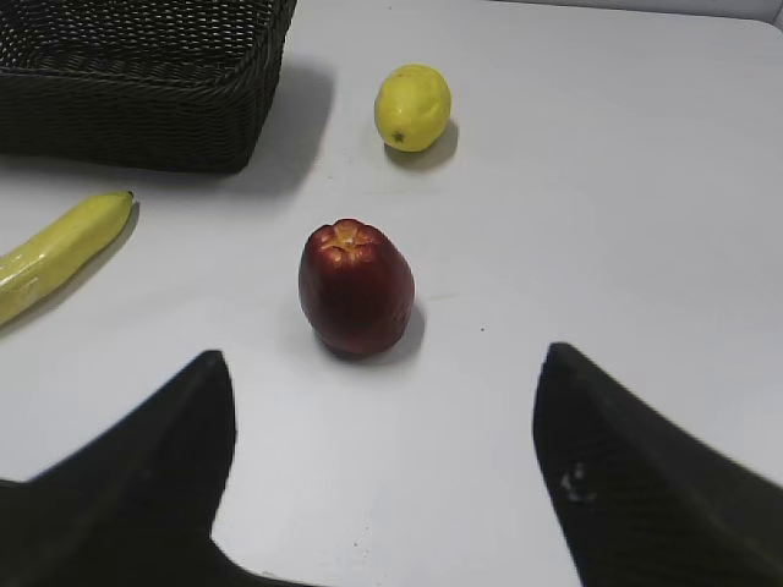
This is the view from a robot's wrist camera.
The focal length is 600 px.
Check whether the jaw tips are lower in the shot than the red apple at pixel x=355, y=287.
Yes

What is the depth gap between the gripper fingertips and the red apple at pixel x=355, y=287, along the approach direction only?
20.6 centimetres

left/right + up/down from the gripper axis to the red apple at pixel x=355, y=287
Left by 1.5 centimetres / down by 7.6 centimetres

